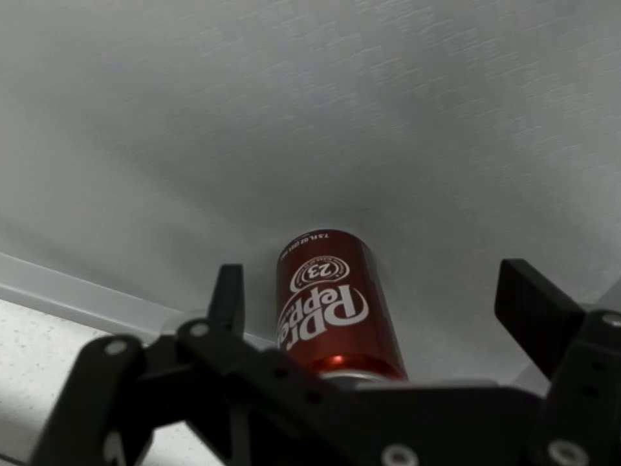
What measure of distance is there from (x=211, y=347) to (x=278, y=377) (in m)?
0.021

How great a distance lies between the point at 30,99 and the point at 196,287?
0.443 feet

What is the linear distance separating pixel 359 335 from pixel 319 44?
5.14 inches

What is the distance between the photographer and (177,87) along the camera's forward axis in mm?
221

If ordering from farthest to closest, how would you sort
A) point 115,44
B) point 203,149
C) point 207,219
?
1. point 207,219
2. point 203,149
3. point 115,44

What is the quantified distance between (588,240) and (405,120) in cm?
13.5

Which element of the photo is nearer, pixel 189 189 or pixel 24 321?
pixel 189 189

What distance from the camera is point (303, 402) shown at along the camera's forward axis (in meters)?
0.082

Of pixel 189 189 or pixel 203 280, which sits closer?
pixel 189 189

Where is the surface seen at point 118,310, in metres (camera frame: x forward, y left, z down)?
(0.283, 0.118, 0.047)

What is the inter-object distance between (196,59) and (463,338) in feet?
0.781

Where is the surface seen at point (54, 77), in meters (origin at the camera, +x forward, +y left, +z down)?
(0.215, 0.121, -0.074)

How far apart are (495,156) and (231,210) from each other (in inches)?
5.59

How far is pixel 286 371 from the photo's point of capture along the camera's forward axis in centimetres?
9.1

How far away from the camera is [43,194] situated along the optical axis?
24.7cm

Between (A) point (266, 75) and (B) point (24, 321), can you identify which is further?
(B) point (24, 321)

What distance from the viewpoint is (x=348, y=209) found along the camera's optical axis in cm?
26.2

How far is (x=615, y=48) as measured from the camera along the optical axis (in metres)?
0.225

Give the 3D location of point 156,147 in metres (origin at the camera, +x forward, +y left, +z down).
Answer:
(0.237, 0.079, -0.044)

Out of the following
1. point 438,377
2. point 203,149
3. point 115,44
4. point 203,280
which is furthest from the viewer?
point 438,377

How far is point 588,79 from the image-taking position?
23.2cm

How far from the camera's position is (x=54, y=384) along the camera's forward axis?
1.074 ft

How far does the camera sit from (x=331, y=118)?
0.234 m
